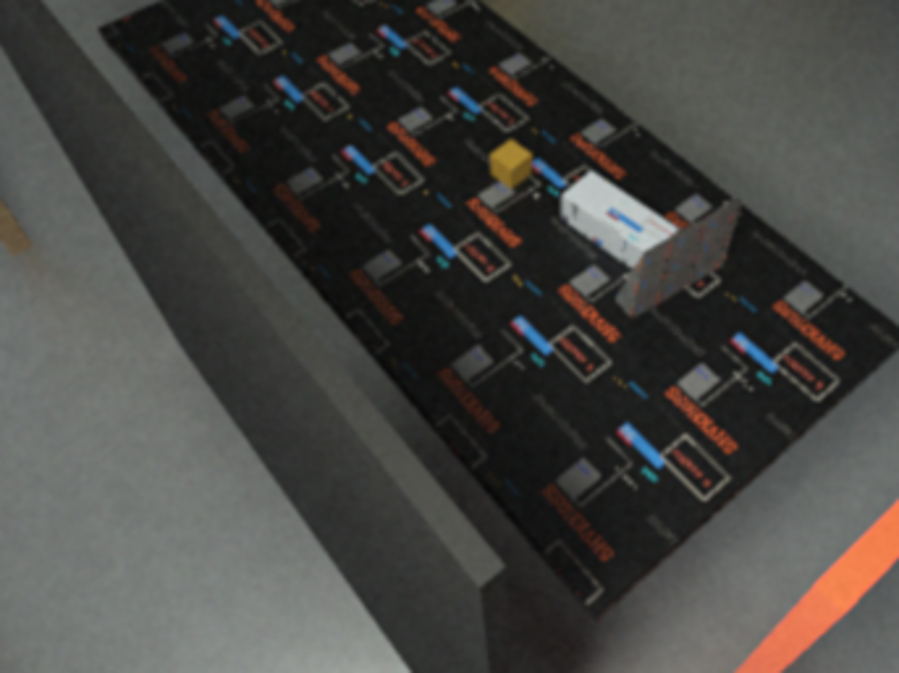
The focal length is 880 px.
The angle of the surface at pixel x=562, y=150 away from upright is 90 deg.
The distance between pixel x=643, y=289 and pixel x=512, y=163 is 29.2 cm.
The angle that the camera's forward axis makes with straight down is 32 deg.
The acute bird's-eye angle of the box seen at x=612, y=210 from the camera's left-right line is 46 deg.
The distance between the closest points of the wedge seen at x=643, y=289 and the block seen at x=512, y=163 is 24.6 cm.
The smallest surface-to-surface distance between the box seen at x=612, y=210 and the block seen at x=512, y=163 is 9.1 cm.
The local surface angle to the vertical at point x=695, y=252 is 0 deg.
